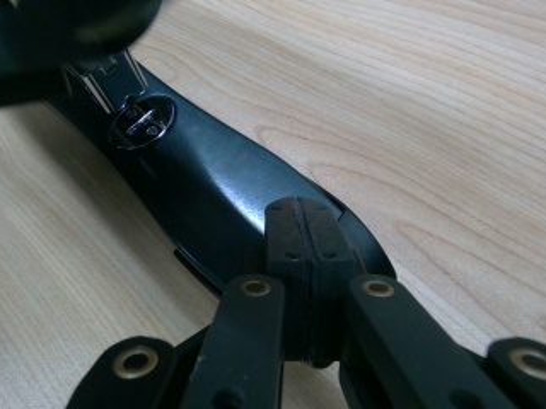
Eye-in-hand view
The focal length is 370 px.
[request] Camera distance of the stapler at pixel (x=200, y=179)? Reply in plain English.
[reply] It's 12.9 centimetres away.
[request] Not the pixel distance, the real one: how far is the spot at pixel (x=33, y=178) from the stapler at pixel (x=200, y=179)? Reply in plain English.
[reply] 8.4 centimetres
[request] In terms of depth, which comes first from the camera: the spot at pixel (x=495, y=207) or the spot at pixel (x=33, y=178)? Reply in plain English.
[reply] Going with the spot at pixel (x=495, y=207).
